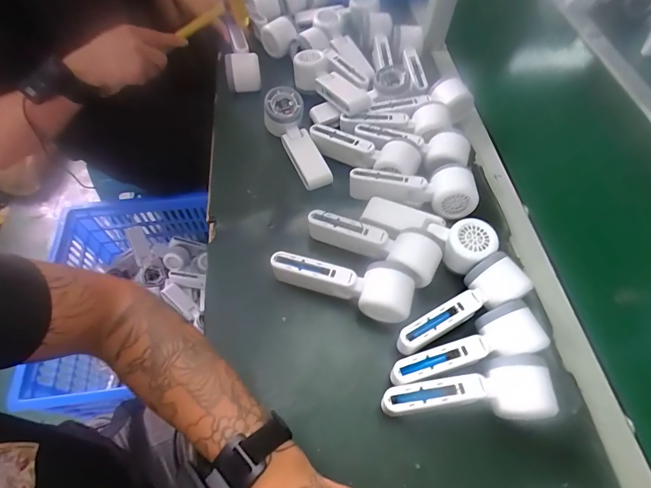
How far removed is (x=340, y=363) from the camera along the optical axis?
1.370 feet

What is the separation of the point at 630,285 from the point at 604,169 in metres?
0.420

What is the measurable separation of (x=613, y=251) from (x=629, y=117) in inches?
16.64

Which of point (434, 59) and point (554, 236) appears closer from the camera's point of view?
point (434, 59)

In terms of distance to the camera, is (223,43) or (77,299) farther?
(223,43)

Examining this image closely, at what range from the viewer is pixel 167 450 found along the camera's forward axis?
1.571ft

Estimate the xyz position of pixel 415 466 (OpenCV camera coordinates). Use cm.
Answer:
(8.8, 21.9, 36.1)

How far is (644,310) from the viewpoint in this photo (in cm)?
121.2

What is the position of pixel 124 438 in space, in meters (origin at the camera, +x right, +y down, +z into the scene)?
(-0.260, 0.251, 0.475)

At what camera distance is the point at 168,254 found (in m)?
0.946

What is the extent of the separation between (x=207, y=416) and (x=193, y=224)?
0.733m

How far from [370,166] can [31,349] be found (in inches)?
16.30

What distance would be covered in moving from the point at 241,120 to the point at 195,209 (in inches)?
13.48

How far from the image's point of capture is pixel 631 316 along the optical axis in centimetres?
123.6

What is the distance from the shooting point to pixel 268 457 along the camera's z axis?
0.953 ft

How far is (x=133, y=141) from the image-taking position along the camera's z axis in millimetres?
838

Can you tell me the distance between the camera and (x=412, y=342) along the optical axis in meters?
0.386

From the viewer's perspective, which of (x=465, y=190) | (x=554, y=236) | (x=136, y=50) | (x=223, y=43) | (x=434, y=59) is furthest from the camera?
(x=554, y=236)

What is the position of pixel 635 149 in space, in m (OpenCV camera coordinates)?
(0.866, -0.265, 1.023)

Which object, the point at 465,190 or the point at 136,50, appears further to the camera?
the point at 136,50

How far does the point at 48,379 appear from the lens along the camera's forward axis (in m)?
0.560

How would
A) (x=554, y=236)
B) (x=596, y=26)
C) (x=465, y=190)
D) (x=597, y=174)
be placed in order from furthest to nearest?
1. (x=554, y=236)
2. (x=597, y=174)
3. (x=596, y=26)
4. (x=465, y=190)

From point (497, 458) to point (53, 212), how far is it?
1.523 meters
